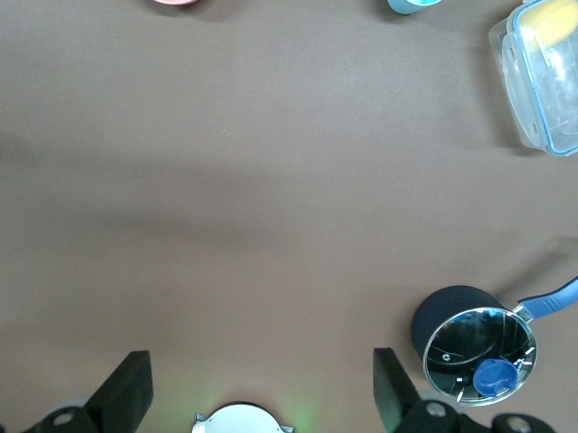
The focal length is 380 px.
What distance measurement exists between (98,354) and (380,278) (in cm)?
52.5

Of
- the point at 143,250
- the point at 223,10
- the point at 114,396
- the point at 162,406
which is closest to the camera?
the point at 114,396

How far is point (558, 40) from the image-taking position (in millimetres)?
483

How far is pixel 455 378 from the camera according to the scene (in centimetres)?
59.2

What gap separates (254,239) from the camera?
0.618m

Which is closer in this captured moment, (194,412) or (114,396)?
(114,396)

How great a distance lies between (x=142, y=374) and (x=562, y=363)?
78.5 cm

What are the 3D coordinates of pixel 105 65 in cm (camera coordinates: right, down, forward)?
(-27.0, -22.2, 55.0)

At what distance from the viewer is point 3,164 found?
0.592 metres

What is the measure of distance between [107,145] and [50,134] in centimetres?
9.0

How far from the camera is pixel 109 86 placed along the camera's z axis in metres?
0.558

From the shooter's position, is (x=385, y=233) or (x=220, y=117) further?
(x=385, y=233)

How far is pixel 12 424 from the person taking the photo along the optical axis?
0.730 metres

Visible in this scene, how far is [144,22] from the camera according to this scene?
1.750 feet

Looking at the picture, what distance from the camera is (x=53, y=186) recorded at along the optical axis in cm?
60.1

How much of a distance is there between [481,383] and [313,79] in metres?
0.504

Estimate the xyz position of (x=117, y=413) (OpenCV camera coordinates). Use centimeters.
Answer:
(-5.5, 6.3, 11.9)

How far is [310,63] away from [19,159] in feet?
1.568

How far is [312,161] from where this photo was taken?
1.909 feet

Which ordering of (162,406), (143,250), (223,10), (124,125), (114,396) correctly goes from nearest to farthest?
(114,396), (223,10), (124,125), (143,250), (162,406)

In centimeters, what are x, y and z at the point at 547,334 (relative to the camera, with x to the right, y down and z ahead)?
(45.2, 20.7, 65.4)

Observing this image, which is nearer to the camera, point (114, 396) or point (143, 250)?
point (114, 396)

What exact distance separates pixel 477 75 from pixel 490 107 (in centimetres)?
5.2
